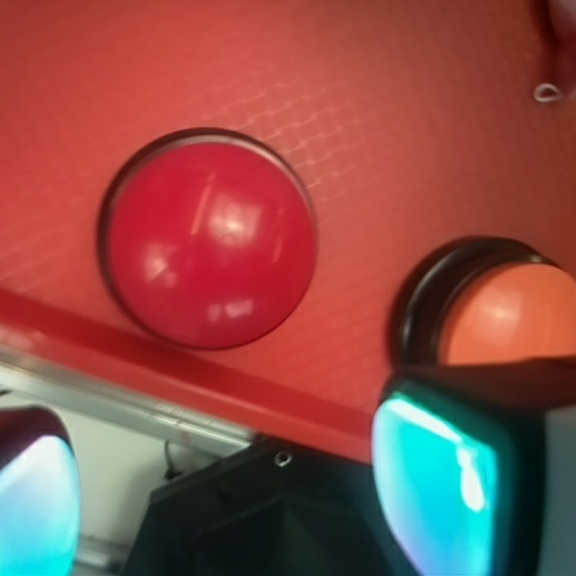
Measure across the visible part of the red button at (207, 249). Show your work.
Physical span ≈ 7.5 cm
Edges: (207, 130), (207, 349)
Span in the image = 349 − 130 = 219 px
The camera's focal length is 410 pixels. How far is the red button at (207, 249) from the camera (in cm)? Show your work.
Depth = focal length × physical span / span in the image = 410 × 7.5 / 219 = 14.0 cm
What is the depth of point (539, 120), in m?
0.176
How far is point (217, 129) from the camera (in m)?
0.148
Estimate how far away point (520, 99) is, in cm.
17.3
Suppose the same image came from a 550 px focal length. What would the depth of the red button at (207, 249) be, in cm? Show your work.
Depth = focal length × physical span / span in the image = 550 × 7.5 / 219 = 18.8 cm
